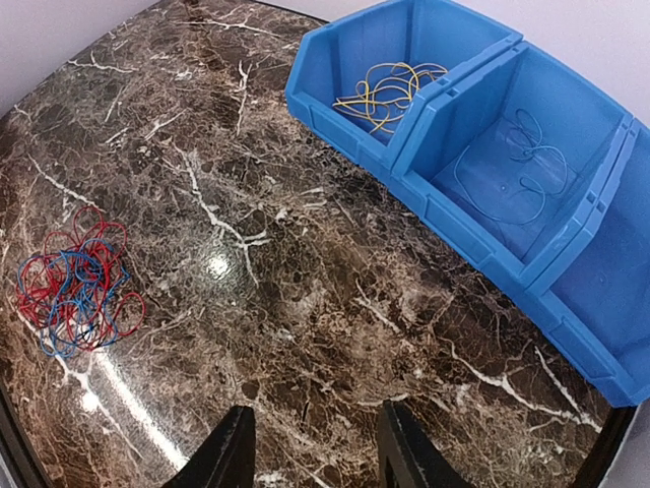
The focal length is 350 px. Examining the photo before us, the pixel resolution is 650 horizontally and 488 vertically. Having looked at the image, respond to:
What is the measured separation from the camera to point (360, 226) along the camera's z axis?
33.3cm

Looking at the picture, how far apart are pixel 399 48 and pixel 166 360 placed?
45.7 cm

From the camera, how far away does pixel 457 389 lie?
258 millimetres

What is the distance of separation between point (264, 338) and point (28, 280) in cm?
31.9

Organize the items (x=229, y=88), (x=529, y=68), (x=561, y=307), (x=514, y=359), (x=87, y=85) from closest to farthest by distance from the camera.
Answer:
(x=561, y=307) < (x=514, y=359) < (x=529, y=68) < (x=229, y=88) < (x=87, y=85)

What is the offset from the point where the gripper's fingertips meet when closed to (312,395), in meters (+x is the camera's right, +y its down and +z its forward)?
(-0.003, 0.071, 0.172)

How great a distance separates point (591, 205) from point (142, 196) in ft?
1.446

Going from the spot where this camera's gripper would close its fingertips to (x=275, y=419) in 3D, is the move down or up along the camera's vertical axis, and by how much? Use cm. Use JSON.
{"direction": "down", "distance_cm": 9.0}

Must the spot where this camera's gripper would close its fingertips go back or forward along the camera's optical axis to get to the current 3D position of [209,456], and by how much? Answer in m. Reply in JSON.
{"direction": "back", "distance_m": 0.028}

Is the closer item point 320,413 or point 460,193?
point 320,413

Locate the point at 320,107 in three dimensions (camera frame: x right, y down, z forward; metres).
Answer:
(0.005, -0.138, 0.332)

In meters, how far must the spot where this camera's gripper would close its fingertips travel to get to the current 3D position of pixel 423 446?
0.035

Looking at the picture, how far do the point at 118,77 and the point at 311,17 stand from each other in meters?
0.362

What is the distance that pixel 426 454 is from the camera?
0.066 metres

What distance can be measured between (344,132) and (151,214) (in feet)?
0.740

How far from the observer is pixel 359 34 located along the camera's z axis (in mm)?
341

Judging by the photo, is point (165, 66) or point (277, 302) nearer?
point (277, 302)

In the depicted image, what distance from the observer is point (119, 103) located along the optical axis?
0.465 m

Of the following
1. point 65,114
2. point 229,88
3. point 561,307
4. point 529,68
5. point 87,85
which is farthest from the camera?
point 87,85

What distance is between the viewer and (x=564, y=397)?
0.241 metres

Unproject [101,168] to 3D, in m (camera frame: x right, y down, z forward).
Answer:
(-0.289, -0.103, 0.401)

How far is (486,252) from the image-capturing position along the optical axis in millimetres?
260

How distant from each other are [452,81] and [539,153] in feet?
0.619

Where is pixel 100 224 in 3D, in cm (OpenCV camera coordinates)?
(-25.5, -2.5, 35.9)

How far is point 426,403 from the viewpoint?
0.256 m

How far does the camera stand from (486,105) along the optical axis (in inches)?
12.59

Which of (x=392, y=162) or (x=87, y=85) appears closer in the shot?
(x=392, y=162)
